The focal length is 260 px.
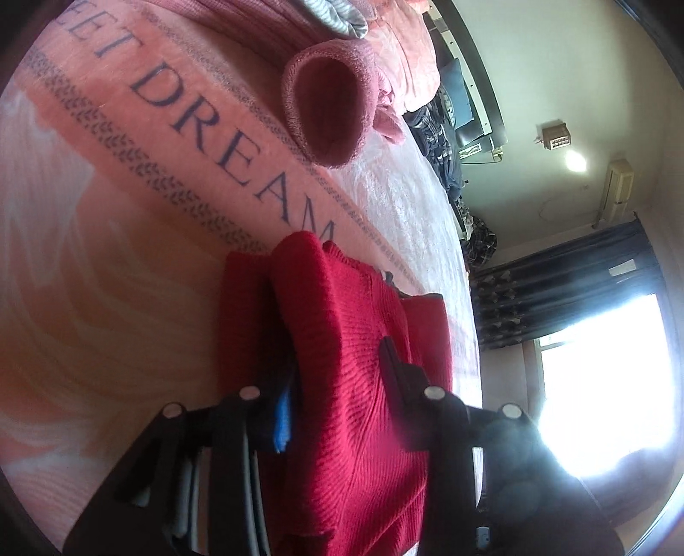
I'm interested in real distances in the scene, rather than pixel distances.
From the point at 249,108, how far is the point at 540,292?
299.4 centimetres

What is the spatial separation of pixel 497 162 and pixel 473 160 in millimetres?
216

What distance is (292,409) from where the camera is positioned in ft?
0.275

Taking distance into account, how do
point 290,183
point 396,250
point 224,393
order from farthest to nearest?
point 396,250 → point 290,183 → point 224,393

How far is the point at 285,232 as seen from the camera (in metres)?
0.177

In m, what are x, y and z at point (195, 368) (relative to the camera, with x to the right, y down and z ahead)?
(-0.069, 0.040, 0.103)

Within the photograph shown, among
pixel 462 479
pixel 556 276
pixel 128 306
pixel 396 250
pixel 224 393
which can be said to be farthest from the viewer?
pixel 556 276

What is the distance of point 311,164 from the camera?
0.227 m

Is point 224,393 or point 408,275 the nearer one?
point 224,393

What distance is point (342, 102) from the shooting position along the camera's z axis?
0.182m

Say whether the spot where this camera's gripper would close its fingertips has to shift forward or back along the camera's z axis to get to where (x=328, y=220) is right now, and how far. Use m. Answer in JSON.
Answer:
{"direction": "forward", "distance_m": 0.097}

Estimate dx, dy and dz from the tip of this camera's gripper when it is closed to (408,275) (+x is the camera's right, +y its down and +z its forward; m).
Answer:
(0.096, -0.044, 0.249)

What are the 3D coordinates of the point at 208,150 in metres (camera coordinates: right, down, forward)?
(-0.083, -0.080, 0.131)

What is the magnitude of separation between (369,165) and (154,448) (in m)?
0.393

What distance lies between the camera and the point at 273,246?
165 mm

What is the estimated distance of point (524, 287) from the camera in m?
2.343

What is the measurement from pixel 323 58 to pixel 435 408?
0.229m

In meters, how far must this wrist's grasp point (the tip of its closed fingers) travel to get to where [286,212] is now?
0.107

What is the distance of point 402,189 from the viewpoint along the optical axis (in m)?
0.499

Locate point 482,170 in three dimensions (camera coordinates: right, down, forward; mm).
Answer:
(1127, -892, 1777)

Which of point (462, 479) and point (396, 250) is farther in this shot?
point (396, 250)

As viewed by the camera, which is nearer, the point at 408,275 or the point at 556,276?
the point at 408,275

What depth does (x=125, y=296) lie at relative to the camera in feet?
0.268

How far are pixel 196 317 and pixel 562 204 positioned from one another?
302.9 cm

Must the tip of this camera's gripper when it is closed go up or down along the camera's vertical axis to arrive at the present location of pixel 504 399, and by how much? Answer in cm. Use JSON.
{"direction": "down", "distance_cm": 116.5}

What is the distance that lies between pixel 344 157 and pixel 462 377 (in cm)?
57.1

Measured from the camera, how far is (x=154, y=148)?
3.91 inches
